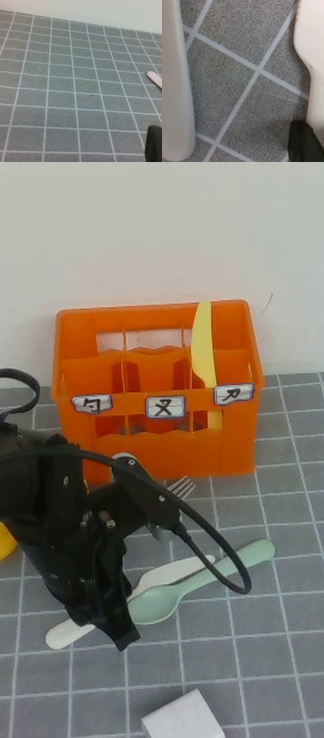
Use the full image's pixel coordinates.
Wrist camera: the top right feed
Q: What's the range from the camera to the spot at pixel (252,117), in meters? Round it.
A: Around 0.12 meters.
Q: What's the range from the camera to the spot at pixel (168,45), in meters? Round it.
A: Around 0.11 meters.
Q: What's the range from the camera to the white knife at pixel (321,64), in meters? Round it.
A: Around 0.12 meters.
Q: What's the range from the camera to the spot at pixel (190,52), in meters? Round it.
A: Around 0.12 meters.
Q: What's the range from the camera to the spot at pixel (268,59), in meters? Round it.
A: Around 0.12 meters.
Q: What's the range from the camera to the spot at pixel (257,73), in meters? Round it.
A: Around 0.12 meters.
